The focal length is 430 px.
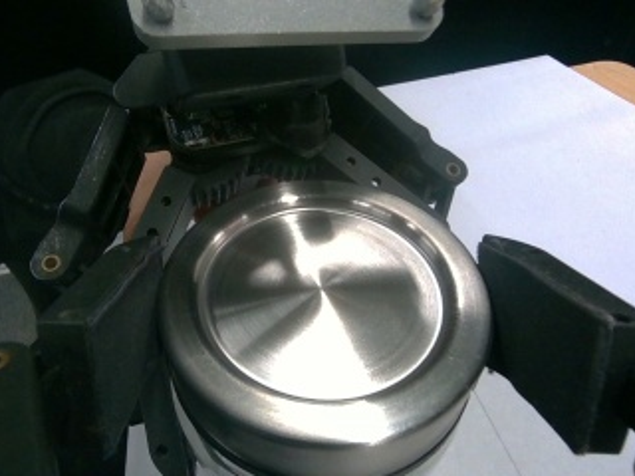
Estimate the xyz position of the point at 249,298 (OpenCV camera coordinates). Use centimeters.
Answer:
(-1.3, 1.1, 8.1)

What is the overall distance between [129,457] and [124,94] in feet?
0.67

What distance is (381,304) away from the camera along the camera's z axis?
0.08 metres

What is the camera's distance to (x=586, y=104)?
478 mm

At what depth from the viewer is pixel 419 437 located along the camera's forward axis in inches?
2.76

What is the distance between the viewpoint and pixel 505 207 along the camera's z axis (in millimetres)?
369

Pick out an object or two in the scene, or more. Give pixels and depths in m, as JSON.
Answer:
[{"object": "steel lid", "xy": [322, 298], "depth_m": 0.082}]

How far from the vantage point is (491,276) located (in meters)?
0.09

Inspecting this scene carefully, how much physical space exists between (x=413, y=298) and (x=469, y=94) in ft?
1.58

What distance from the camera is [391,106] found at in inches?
5.50

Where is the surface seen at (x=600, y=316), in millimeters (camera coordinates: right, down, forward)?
(42, 12, 67)

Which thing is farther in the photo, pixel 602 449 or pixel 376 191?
pixel 376 191

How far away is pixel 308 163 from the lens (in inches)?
5.26

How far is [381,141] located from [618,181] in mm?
336

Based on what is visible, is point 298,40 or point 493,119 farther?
point 493,119

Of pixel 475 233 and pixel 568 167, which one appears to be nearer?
pixel 475 233

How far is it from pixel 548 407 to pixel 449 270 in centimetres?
2.9

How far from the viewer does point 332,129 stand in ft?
0.49
